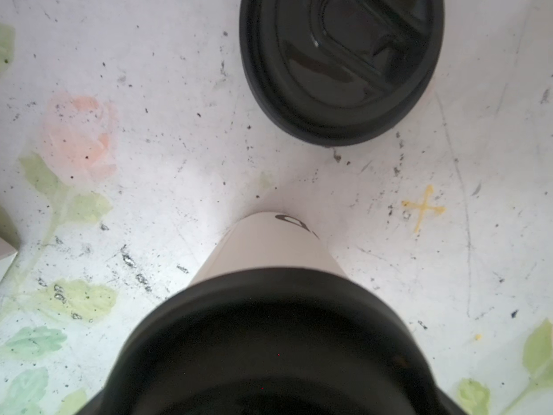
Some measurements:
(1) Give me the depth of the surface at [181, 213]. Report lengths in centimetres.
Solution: About 17.5 centimetres.
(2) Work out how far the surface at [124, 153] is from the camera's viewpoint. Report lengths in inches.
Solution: About 6.6 inches.
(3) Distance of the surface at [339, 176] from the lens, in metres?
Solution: About 0.172 metres.
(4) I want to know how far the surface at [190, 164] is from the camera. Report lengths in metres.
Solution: About 0.169 metres.
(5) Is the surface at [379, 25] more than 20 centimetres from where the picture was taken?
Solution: No.
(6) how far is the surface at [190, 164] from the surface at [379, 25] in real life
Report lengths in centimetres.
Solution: About 11.0 centimetres.
